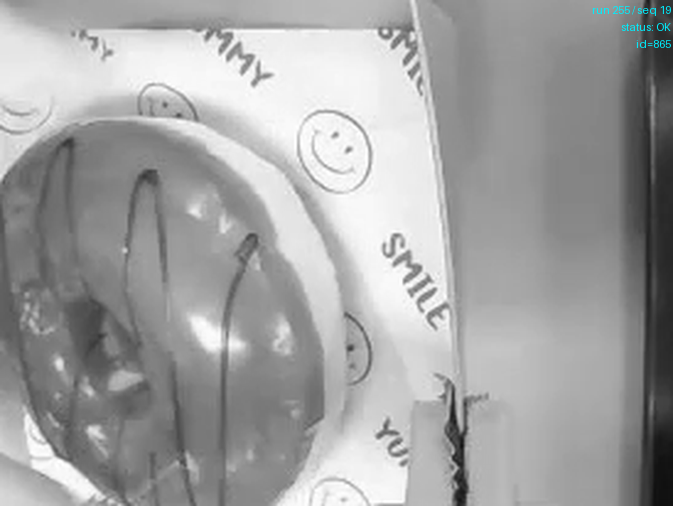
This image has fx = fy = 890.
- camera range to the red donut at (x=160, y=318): 15.6 cm.
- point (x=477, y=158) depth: 33.8 cm.
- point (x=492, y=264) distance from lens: 34.7 cm.
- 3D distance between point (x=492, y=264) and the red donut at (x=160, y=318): 21.2 cm.
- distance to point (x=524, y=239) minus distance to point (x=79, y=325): 17.0 cm.
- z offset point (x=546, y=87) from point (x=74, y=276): 15.9 cm.
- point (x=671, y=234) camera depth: 31.7 cm.
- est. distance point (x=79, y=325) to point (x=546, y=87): 21.5 cm.
